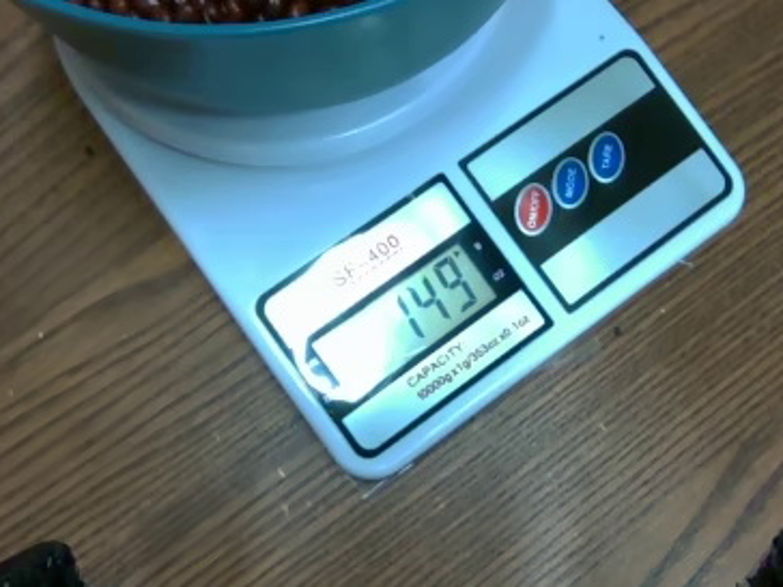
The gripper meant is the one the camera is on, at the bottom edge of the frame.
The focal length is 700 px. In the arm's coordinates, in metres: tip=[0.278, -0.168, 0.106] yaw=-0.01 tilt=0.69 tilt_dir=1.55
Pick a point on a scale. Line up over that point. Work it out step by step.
Scale: pixel (222, 205)
Spot straight below the gripper: (420, 542)
Gap right in the picture ≈ -0.059 m
Gap up in the picture ≈ 0.096 m
Picture right, in the arm's axes = (cos(yaw), sin(yaw)) = (cos(-0.01), sin(-0.01)) = (1.000, -0.010)
Picture up, in the arm's axes = (-sin(yaw), cos(yaw)) = (0.010, 1.000)
Move = gap right × picture right + gap up × picture up = -0.059 × (1.000, -0.010) + 0.096 × (0.010, 1.000) = (-0.058, 0.097) m
Goal = tip + move = (0.278, -0.168) + (-0.058, 0.097) = (0.220, -0.071) m
Length of the move = √((-0.058)² + 0.097²) = 0.113 m
Lined up to begin with (within 0.02 m)? 0.113 ≥ 0.02, so no
